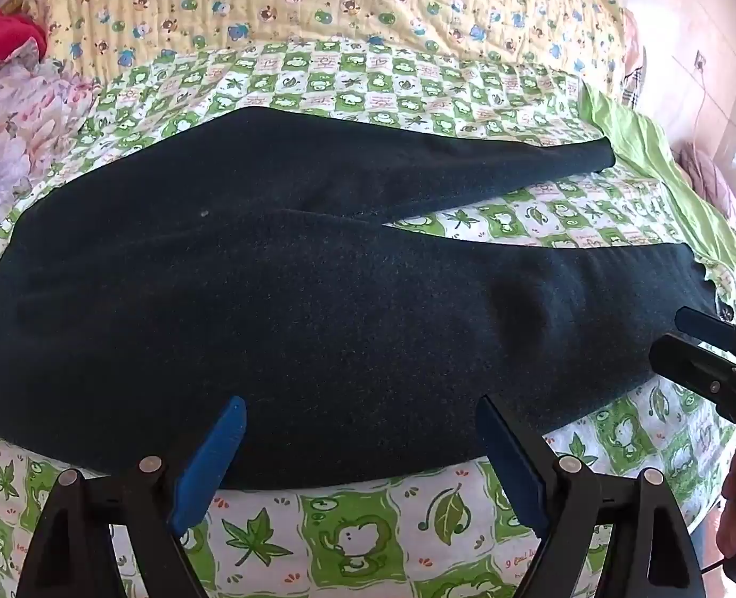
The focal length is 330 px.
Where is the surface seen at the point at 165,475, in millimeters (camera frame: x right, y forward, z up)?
(-50, 62, -44)

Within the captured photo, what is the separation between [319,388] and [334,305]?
4.4 cm

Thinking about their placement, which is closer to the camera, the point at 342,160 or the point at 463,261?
the point at 463,261

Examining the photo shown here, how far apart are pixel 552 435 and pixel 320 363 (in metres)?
0.13

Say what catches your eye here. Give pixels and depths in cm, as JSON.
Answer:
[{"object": "green frog-print sheet", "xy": [366, 534], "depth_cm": 10.7}]

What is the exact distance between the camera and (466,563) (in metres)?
0.10

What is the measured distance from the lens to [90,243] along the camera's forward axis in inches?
6.46

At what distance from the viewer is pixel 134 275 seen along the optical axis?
0.16m

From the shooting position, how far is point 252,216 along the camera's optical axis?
0.19 metres

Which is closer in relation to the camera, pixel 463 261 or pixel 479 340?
pixel 479 340

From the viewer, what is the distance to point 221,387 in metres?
0.13

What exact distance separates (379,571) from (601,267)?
0.25 meters

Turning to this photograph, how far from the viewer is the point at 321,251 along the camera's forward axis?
183mm

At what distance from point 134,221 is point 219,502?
18.7 centimetres

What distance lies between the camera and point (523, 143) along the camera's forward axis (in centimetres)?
32.6

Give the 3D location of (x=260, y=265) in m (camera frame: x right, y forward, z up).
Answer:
(-0.057, 0.170, 0.018)

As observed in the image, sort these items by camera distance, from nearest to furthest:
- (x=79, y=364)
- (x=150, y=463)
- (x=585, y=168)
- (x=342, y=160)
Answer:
(x=150, y=463)
(x=79, y=364)
(x=342, y=160)
(x=585, y=168)

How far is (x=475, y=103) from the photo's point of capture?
41.6 cm
